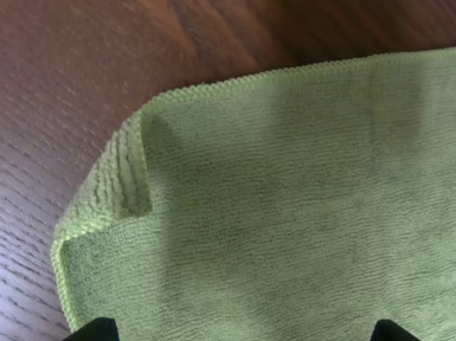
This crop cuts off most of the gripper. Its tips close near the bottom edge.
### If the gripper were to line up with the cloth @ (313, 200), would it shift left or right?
Right, I think.

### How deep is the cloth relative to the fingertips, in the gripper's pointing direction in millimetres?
The cloth: 97 mm.

